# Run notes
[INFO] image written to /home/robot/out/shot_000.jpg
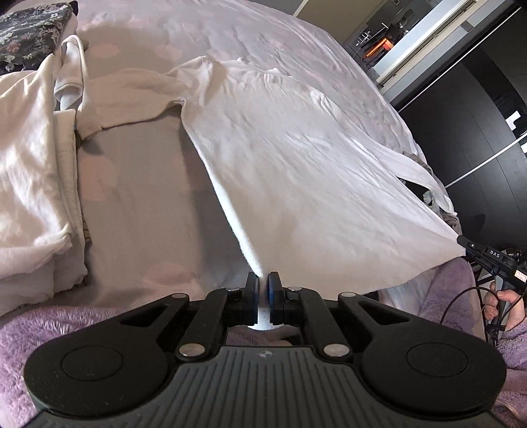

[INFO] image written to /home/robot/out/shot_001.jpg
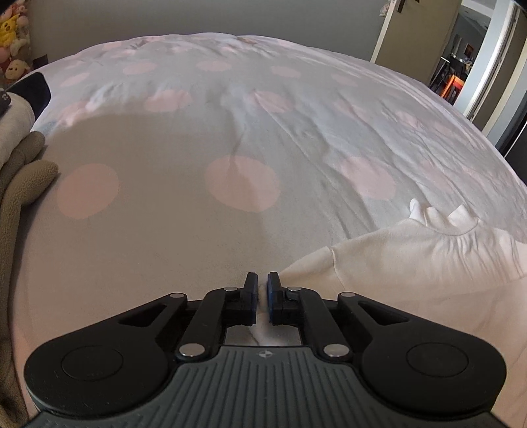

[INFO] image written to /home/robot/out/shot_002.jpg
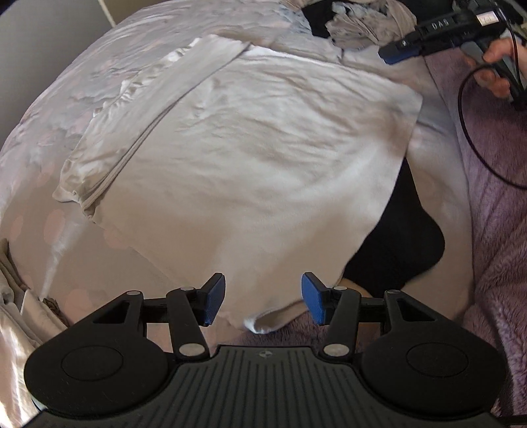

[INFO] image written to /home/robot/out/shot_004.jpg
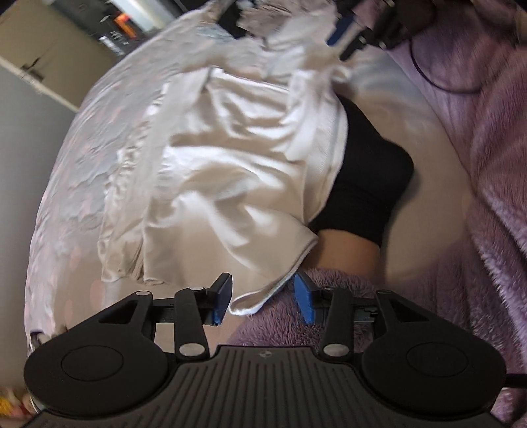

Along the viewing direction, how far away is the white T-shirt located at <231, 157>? Close to 13.6 inches.
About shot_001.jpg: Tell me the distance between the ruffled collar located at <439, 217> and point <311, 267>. roughly 7.1 inches
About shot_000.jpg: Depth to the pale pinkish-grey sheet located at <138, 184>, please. About 11.9 inches.
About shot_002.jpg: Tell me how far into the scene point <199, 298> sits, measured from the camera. Around 4.0 inches.
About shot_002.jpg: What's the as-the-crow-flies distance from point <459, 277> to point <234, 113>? It's about 15.4 inches.
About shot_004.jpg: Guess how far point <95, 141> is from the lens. 25.2 inches or so.
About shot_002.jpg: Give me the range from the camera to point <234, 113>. It's roughly 13.6 inches from the lens.
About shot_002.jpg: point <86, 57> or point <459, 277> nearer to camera Should be point <459, 277>.
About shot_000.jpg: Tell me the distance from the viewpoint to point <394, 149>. Estimated at 29.6 inches.
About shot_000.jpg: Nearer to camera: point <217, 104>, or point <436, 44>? The closer one is point <217, 104>.
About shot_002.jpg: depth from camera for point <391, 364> 2.0 inches, roughly.
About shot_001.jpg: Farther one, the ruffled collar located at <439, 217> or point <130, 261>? The ruffled collar located at <439, 217> is the more distant one.
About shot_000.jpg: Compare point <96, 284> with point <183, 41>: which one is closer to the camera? Point <96, 284> is in front.
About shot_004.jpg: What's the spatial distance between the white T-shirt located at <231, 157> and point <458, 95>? Best guess: 12.2 inches.
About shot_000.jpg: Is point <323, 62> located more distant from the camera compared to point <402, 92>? No
